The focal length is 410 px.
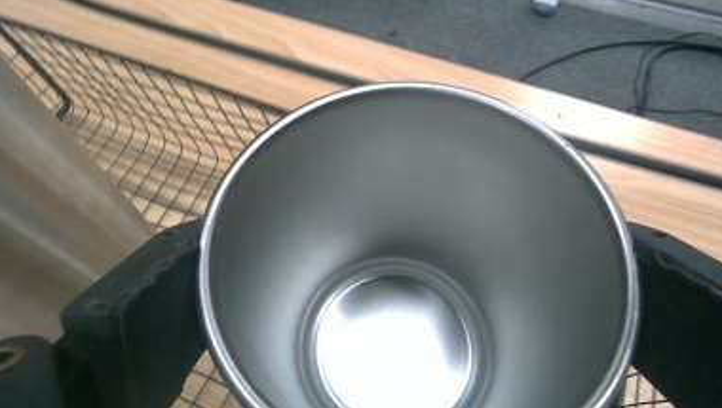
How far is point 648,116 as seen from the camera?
1.108 meters

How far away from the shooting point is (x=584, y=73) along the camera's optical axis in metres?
1.200

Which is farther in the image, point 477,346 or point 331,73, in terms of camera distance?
point 331,73

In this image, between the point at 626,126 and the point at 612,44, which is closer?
the point at 626,126

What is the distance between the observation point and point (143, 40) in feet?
1.085

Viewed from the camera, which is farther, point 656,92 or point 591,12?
point 591,12

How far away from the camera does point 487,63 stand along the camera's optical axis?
123.9cm

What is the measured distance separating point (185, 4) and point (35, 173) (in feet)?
0.899

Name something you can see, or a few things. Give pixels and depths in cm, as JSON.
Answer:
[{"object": "stainless steel cup", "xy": [415, 260], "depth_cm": 12.1}]

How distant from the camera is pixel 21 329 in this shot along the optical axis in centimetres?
15.2

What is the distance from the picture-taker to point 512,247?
0.100 metres

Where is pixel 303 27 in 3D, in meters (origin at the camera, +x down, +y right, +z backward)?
(-0.140, -0.046, -0.331)

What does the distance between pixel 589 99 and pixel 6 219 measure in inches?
51.30

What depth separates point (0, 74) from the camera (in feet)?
0.400

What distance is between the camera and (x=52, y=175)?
5.47 inches

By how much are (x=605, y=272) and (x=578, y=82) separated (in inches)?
51.20

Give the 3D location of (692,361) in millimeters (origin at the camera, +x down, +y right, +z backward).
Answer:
(27, 56, -67)

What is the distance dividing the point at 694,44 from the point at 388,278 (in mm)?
1586
